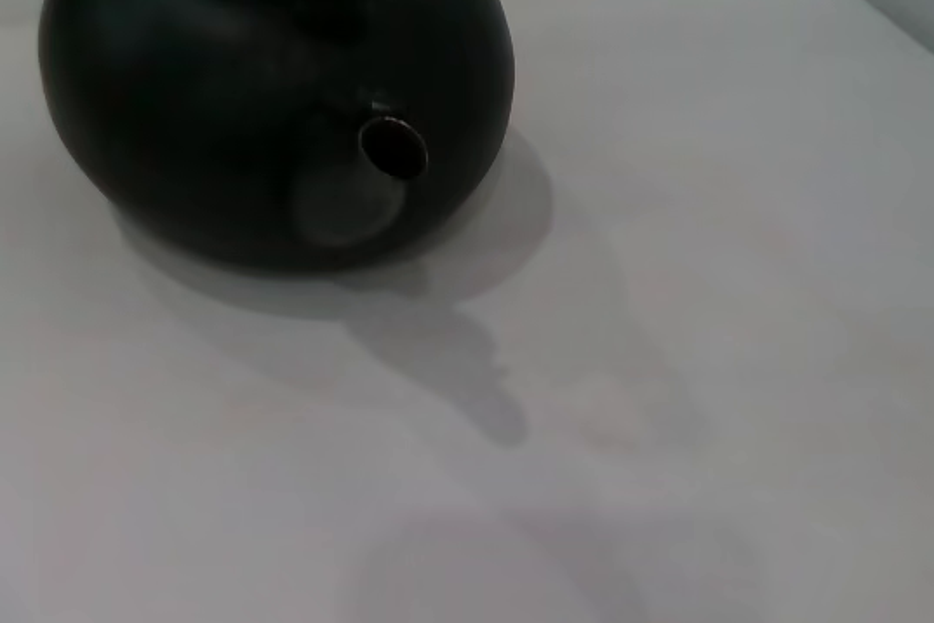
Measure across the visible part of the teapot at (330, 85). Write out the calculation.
Physical span: about 12.3 cm
Opposite edges: (44, 85), (513, 85)
Apparent span = 513 - 44 = 469 px
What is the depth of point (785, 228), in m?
0.36
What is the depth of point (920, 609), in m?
0.26
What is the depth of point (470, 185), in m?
0.30
